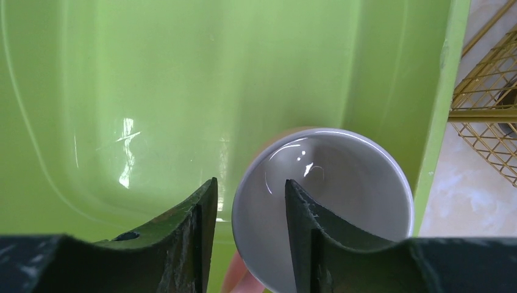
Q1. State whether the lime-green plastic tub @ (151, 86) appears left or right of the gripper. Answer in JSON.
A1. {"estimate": "left"}

